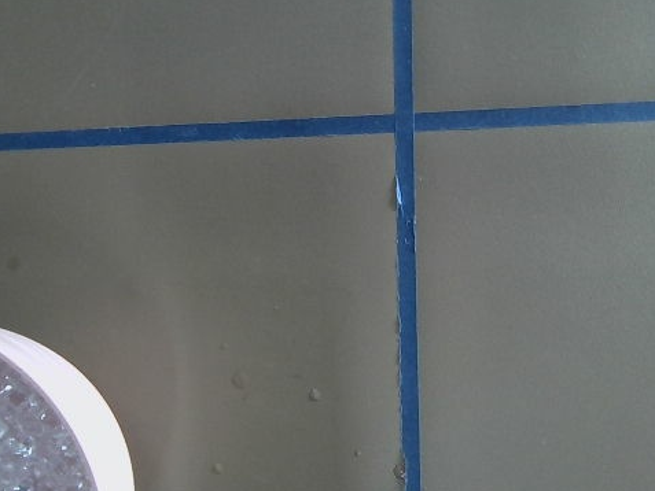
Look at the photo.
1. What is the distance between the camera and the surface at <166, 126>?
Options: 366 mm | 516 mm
366 mm
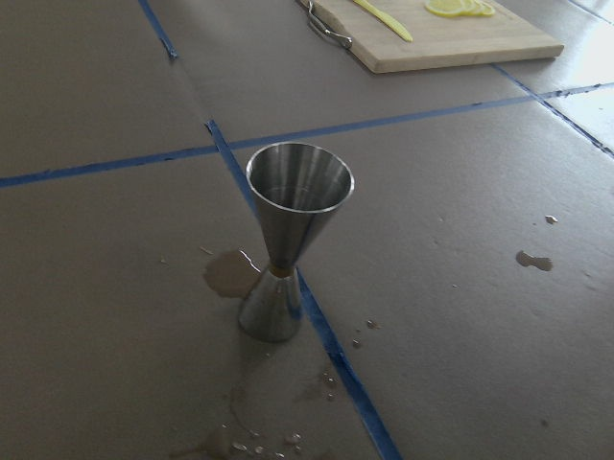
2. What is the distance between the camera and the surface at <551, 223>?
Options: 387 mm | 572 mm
387 mm
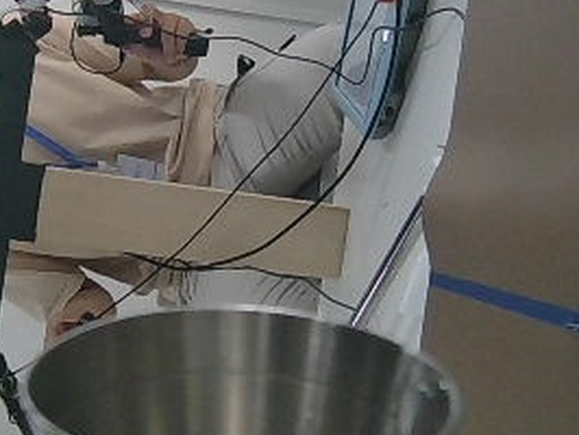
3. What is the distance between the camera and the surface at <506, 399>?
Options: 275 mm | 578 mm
578 mm
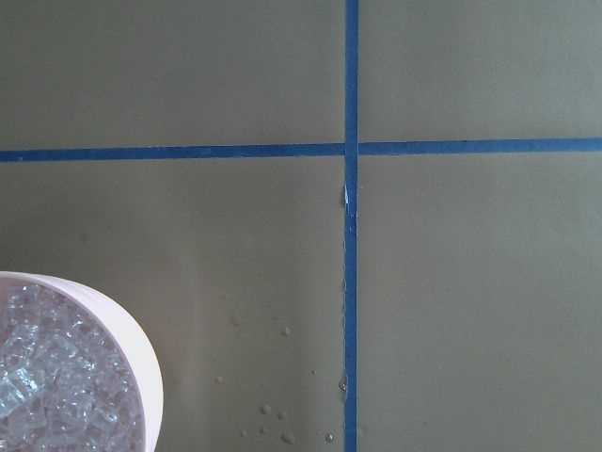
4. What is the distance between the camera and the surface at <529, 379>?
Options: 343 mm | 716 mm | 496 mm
343 mm
